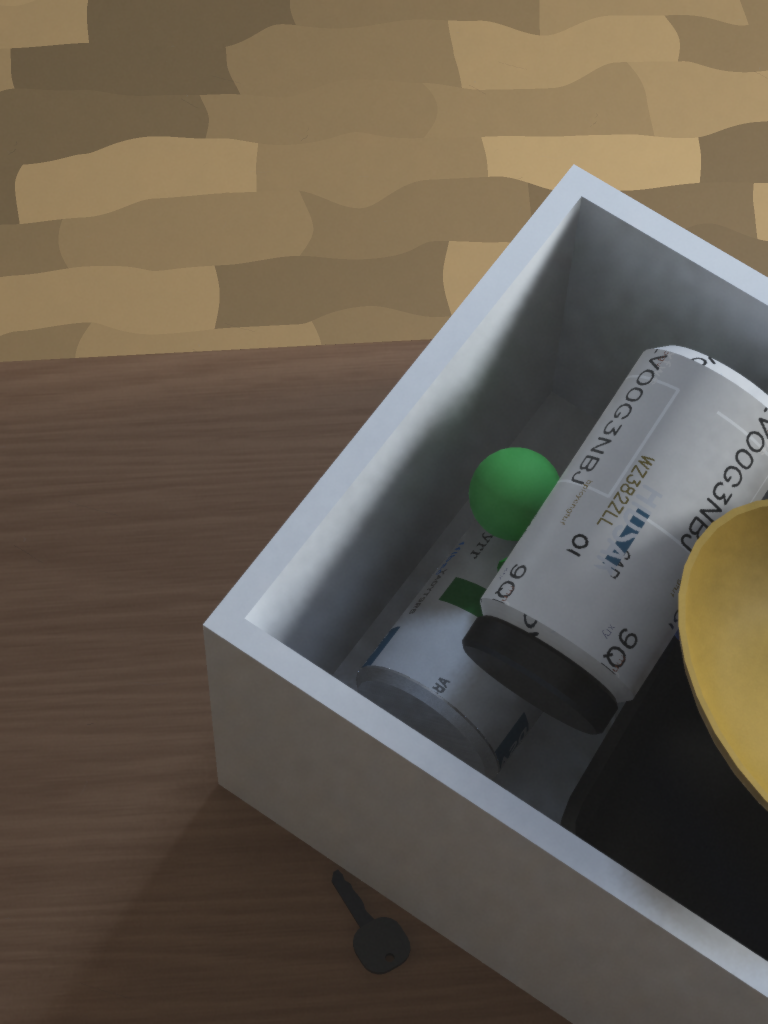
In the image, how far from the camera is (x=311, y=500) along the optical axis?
3.484ft

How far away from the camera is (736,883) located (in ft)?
3.828

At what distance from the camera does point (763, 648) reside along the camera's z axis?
1.063 meters

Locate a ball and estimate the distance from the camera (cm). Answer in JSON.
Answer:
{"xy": [510, 491], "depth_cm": 113.1}

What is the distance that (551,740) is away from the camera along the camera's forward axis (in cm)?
119.8

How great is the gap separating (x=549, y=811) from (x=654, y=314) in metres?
0.221

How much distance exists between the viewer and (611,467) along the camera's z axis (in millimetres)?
1072

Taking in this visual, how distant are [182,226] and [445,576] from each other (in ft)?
3.218

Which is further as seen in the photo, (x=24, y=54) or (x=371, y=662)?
(x=24, y=54)

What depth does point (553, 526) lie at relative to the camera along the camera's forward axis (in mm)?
1073

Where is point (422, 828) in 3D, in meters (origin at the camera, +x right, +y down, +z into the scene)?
(0.015, 0.125, 1.066)

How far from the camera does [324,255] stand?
2.086 m

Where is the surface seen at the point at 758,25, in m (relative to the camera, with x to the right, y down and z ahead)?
(0.303, -0.394, 2.192)

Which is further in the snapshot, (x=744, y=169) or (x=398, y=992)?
(x=744, y=169)

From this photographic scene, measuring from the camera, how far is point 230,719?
1.107 meters

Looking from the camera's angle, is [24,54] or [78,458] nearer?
[78,458]

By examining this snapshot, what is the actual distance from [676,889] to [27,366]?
1.287 ft

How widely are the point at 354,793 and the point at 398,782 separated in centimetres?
4.7
